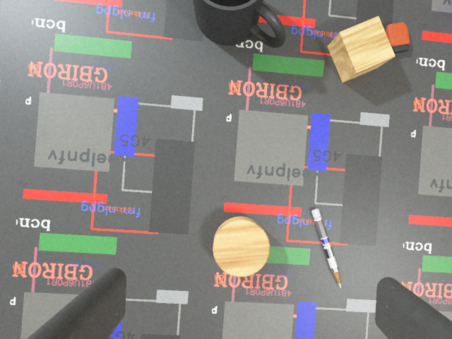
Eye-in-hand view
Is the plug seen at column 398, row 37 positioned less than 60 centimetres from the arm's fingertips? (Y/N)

Y

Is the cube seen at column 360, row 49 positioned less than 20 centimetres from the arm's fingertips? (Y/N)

N

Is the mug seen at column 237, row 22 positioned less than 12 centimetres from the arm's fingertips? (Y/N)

N

